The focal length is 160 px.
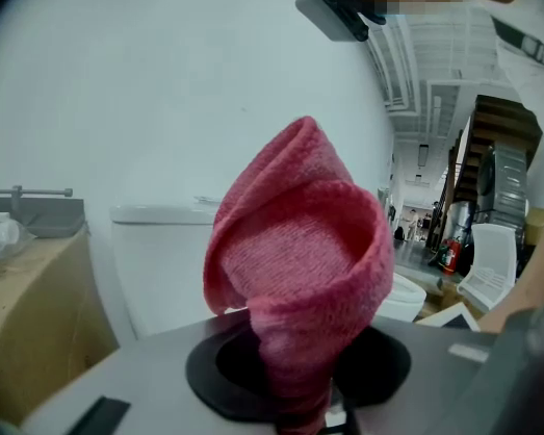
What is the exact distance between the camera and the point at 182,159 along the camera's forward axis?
42.3 cm

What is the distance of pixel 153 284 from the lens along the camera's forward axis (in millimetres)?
221

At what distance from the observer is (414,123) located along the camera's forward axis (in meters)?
1.961

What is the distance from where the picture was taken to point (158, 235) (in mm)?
222

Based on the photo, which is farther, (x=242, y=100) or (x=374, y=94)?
(x=374, y=94)

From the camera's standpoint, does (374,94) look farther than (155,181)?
Yes

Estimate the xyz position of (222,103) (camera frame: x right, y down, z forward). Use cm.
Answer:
(-17.2, -37.8, 45.9)

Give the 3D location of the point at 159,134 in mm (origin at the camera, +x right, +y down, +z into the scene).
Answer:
(-312, -229, 368)

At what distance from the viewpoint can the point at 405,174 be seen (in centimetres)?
386.8

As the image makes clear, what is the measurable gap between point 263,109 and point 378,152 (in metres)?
1.849

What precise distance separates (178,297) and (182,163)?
357 mm

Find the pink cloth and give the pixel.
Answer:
(299,264)

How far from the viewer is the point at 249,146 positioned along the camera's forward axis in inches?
21.82

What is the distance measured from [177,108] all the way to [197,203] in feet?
1.083

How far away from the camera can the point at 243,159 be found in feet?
1.809

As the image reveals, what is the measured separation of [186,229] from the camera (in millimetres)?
251

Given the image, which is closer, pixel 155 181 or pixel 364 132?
pixel 155 181

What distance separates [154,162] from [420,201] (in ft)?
18.751
